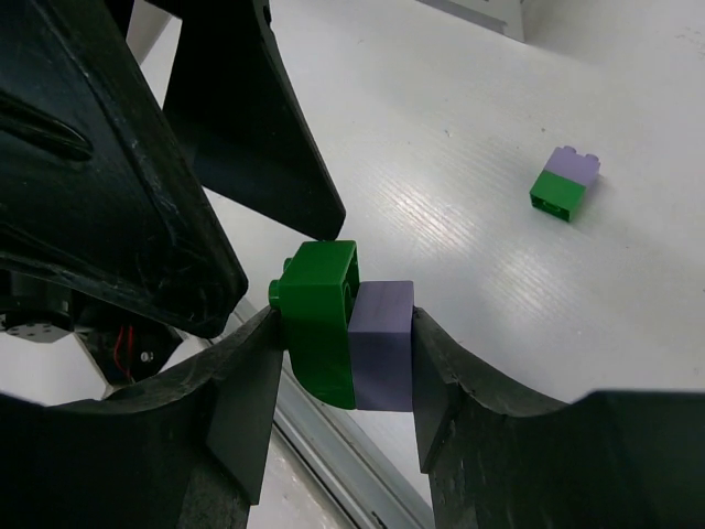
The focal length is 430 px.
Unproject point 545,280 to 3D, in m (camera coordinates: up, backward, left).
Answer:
(-0.014, -0.317, -0.135)

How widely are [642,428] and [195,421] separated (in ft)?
0.208

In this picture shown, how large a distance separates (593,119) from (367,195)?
0.190m

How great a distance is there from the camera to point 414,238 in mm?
367

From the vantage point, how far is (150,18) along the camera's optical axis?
1.917 ft

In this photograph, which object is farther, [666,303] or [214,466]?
[666,303]

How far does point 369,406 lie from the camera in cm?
13.7

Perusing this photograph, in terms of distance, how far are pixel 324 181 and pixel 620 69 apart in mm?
297

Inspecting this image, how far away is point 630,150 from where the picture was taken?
12.19 inches

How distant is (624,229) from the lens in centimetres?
30.2

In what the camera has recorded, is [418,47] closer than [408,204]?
No

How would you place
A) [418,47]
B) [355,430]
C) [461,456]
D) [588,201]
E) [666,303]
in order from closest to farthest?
[461,456] → [666,303] → [588,201] → [355,430] → [418,47]

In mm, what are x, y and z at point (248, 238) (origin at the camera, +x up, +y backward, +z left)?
(23, -442, 116)

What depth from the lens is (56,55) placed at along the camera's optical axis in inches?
2.59

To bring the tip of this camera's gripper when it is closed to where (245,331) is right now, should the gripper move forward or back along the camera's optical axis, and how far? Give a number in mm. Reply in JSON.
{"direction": "back", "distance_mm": 33}

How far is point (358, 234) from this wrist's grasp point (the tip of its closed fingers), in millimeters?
245

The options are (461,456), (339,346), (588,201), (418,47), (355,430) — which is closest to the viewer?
(461,456)

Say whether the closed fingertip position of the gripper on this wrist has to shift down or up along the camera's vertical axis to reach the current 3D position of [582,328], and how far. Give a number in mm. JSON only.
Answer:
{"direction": "down", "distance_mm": 28}

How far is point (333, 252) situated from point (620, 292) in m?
0.245

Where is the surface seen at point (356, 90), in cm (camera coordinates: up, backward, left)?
(16.6, -42.1, 0.6)

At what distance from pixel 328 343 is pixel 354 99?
0.342 metres

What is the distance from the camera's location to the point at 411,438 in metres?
0.337

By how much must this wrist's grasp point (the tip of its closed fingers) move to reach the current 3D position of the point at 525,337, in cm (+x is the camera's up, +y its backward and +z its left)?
(-3.7, -16.7, -12.6)

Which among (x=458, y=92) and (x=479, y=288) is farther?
(x=458, y=92)

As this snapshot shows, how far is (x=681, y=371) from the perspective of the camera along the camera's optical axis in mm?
273

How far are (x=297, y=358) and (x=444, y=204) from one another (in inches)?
10.09

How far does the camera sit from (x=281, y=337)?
5.43 inches
